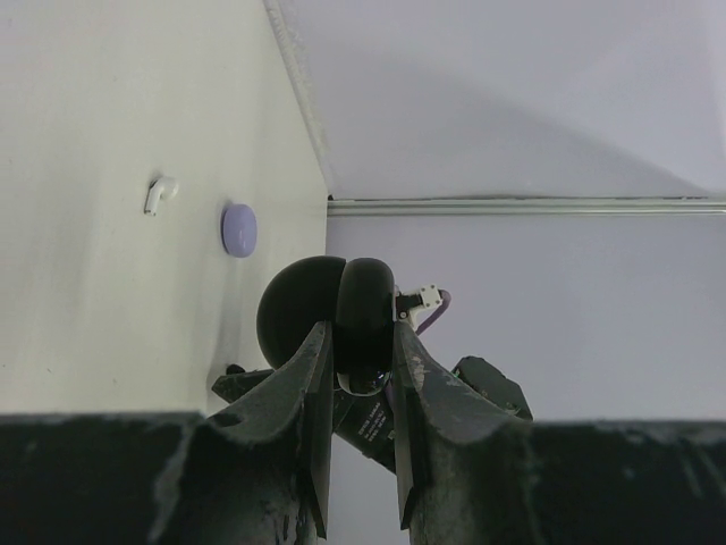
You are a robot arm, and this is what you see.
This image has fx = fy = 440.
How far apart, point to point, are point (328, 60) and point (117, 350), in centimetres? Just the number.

50

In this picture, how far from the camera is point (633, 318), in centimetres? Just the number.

94

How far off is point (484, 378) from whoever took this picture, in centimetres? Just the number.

34

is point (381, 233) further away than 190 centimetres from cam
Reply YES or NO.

NO

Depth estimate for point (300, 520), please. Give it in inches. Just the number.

3

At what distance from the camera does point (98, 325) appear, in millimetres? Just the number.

226

